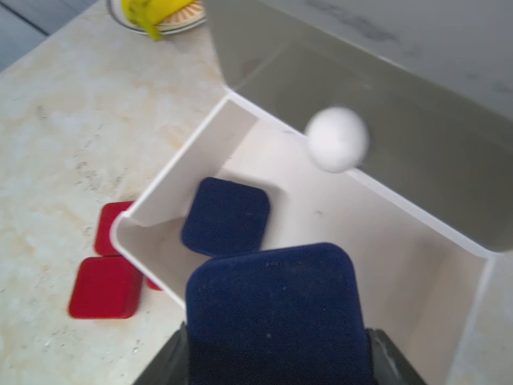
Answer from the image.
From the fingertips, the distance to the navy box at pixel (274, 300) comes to 0.013 metres.
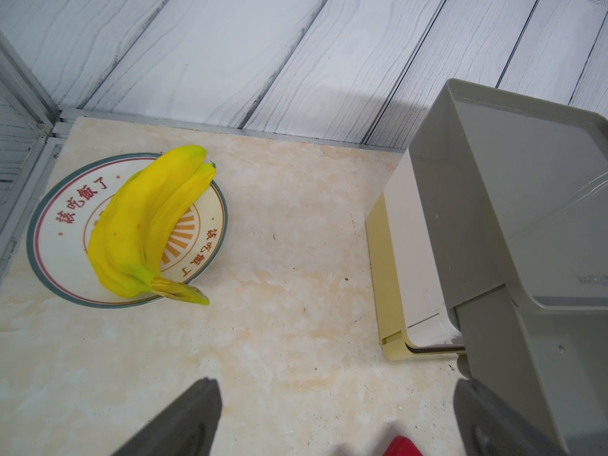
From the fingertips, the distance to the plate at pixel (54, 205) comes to 0.385 metres.
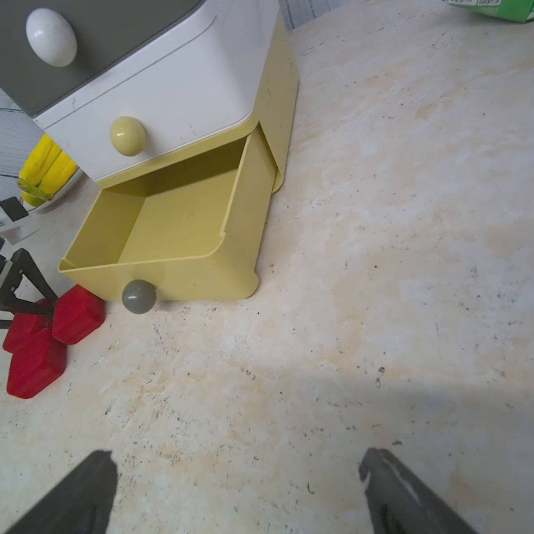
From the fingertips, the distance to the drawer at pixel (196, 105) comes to 0.233 metres.
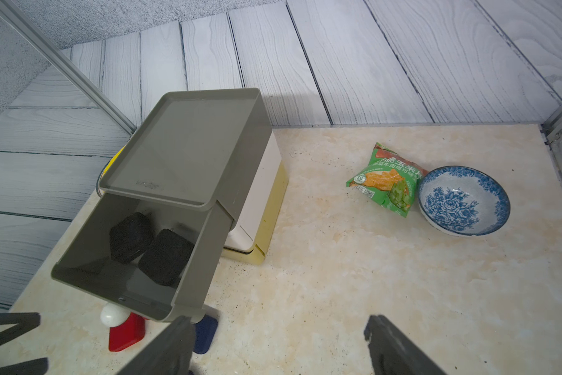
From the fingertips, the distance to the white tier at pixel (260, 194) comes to 0.273 metres.
